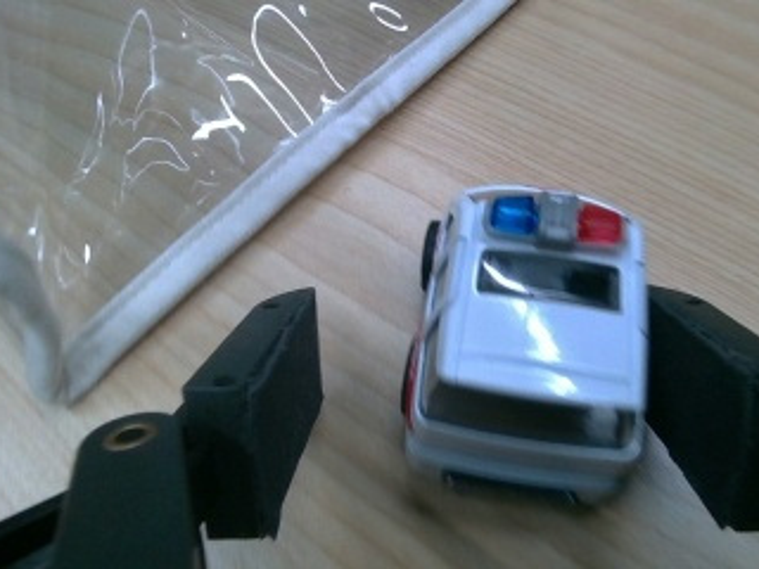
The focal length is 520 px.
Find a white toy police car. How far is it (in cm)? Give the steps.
Location: (532, 344)
Edge pixels: (513, 482), (559, 192)
Size in pixels = √((559 - 513)² + (482 - 192)²) = 294 px
Physical size ≈ 5.1 cm
Distance = focal length · physical size / size in pixels = 520 · 5.1 / 294 = 9.0 cm
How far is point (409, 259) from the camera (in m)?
0.13
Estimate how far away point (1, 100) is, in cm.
15.1
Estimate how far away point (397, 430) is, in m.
0.11
